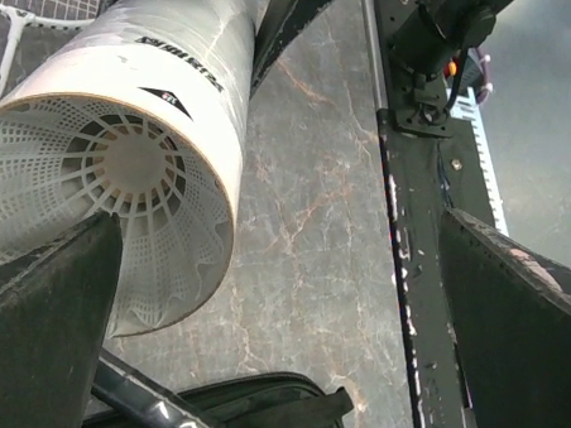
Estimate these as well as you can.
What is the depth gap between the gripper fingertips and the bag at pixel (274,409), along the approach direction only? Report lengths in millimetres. 17 mm
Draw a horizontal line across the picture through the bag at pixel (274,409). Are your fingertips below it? no
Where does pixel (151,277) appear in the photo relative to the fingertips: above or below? below
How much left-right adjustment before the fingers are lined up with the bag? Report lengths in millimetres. left: 5 mm
